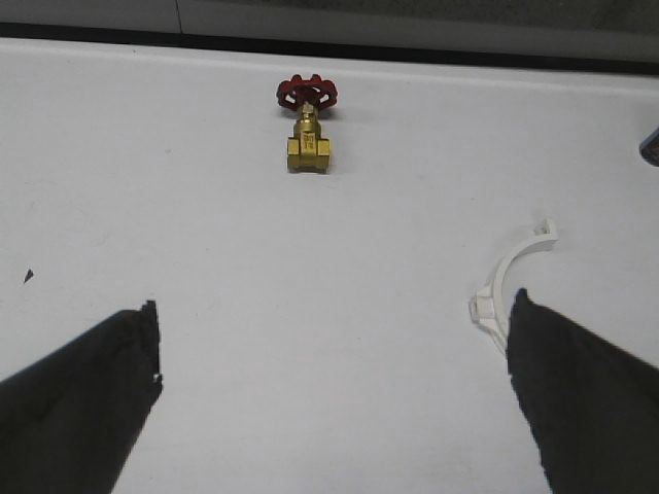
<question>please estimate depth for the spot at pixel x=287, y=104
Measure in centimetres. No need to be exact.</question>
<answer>45</answer>
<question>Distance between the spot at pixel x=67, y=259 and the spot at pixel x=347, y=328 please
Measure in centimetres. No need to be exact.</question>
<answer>21</answer>
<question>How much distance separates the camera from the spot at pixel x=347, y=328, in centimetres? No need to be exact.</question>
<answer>36</answer>
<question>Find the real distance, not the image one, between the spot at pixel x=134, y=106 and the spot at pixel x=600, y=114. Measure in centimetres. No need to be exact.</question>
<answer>44</answer>
